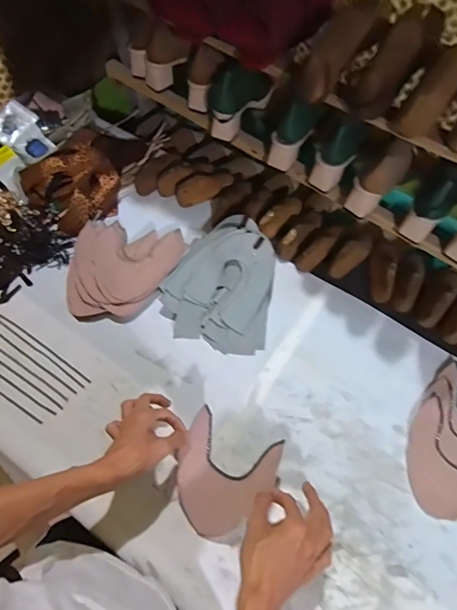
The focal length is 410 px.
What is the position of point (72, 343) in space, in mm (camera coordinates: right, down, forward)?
(-288, 71, 758)

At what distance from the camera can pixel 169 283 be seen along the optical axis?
768mm

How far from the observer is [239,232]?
30.25 inches

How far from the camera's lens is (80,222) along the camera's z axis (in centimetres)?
86.6

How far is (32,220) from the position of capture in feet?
2.808

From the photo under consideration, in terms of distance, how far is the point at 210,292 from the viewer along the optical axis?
0.766 m

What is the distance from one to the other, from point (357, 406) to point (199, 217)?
19.46 inches

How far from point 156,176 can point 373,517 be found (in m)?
0.774

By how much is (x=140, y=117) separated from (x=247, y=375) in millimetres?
761

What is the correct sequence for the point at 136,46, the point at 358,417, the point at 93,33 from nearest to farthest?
the point at 358,417, the point at 136,46, the point at 93,33

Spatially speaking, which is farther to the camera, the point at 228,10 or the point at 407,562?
the point at 228,10

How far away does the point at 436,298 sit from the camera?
0.753m

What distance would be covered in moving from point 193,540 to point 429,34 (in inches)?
32.92

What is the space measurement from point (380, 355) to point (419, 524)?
0.879ft

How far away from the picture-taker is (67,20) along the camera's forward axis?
3.409 ft

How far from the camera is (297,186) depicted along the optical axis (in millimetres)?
1025

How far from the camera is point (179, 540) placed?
2.000 ft

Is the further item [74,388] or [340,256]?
[340,256]

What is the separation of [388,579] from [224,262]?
545 mm

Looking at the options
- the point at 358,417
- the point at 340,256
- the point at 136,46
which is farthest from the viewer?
the point at 136,46

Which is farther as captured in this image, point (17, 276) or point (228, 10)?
point (17, 276)

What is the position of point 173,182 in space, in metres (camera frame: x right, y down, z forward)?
(-0.123, -0.274, 0.909)

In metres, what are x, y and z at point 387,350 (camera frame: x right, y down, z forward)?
(0.290, 0.083, 0.760)
